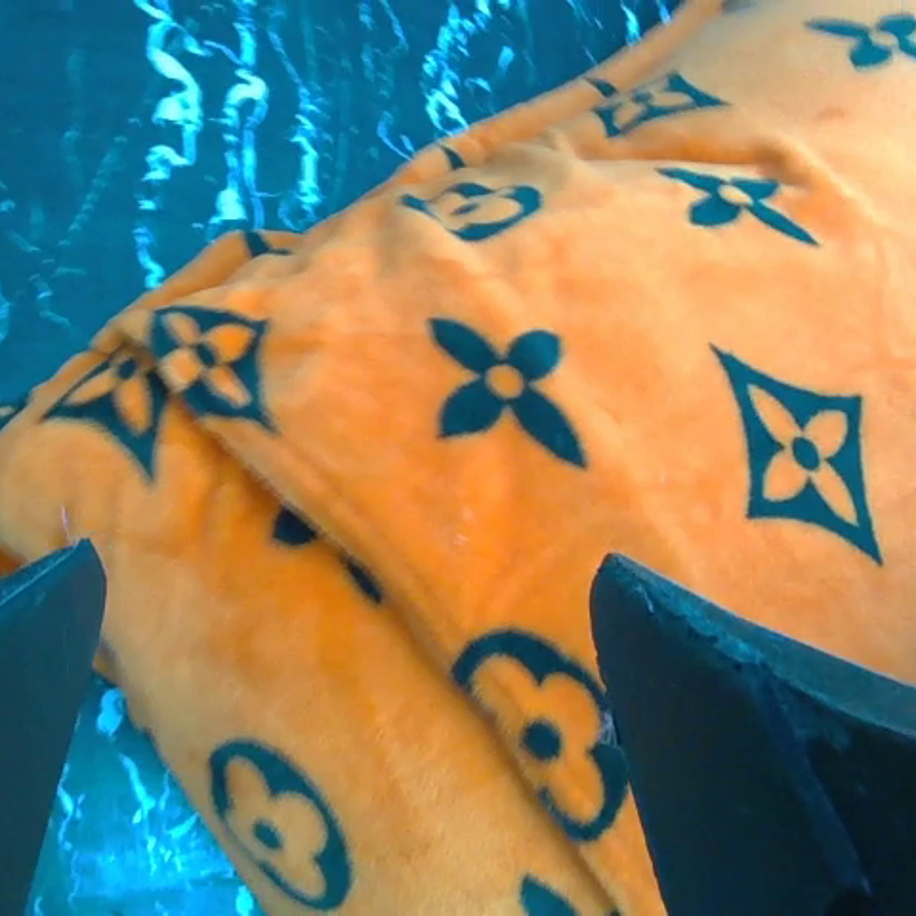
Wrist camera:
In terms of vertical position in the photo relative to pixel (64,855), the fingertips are further up.
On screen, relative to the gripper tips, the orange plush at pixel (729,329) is higher.
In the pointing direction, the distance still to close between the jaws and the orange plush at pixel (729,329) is 12.2 centimetres.
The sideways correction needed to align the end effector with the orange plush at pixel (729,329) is 12.4 centimetres to the right.
